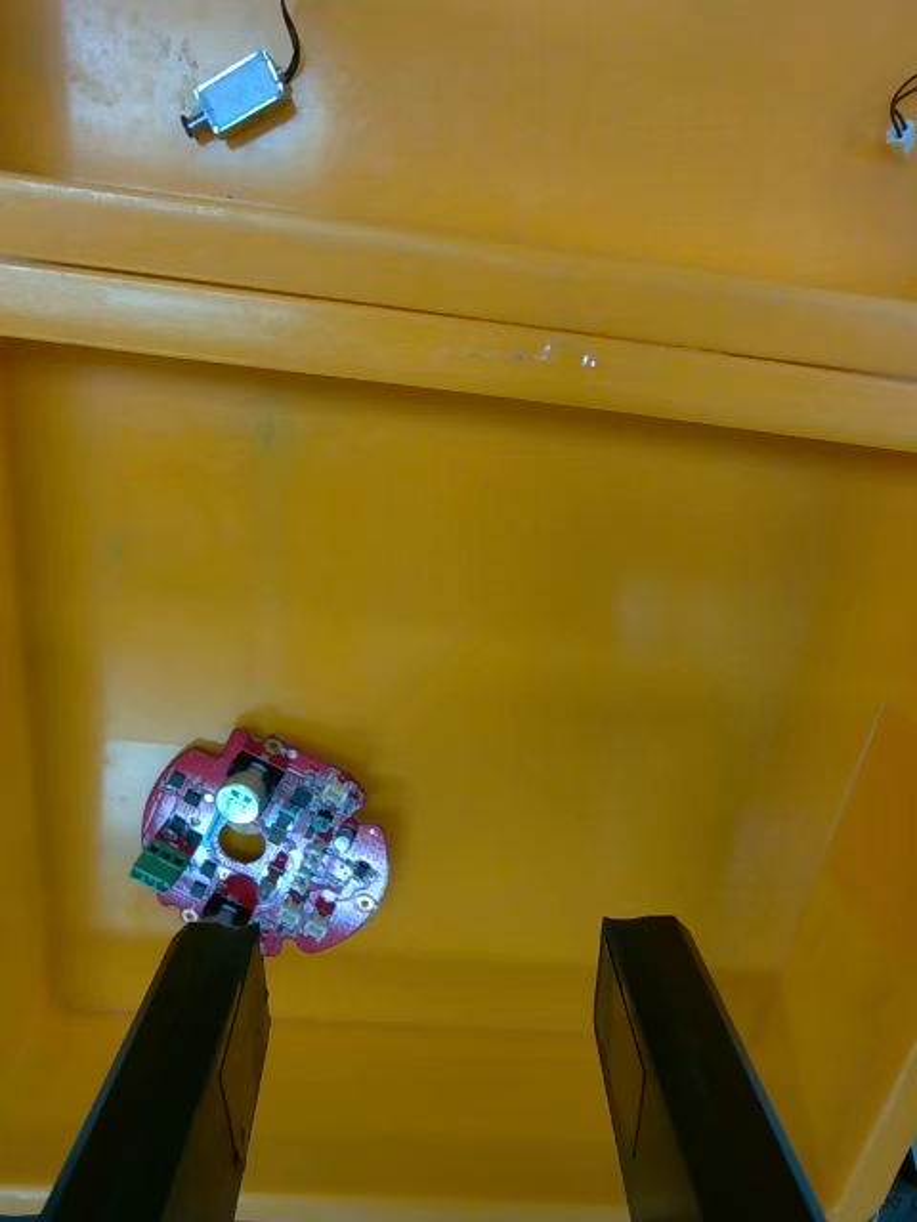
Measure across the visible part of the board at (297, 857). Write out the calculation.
Actual span ~ 9.2 cm
Edges: (149, 795), (385, 894)
Span in pixels = sqrt((385 - 149)**2 + (894 - 795)**2) = 256 px
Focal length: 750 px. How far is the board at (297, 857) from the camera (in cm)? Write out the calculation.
Distance from the camera = focal length * actual span / span in pixels = 750 * 9.2 / 256 = 27.0 cm
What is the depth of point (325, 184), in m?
0.201
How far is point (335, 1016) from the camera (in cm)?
31.2
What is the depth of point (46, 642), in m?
0.247
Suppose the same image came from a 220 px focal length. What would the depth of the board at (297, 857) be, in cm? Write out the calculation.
Distance from the camera = focal length * actual span / span in pixels = 220 * 9.2 / 256 = 7.9 cm
